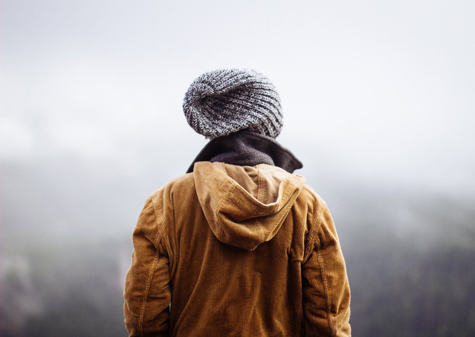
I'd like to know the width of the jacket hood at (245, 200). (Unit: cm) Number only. 20.1
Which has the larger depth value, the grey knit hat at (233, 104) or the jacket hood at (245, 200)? grey knit hat
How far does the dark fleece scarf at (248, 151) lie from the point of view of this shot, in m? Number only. 0.713
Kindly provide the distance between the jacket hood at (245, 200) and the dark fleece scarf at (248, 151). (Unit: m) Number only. 0.139
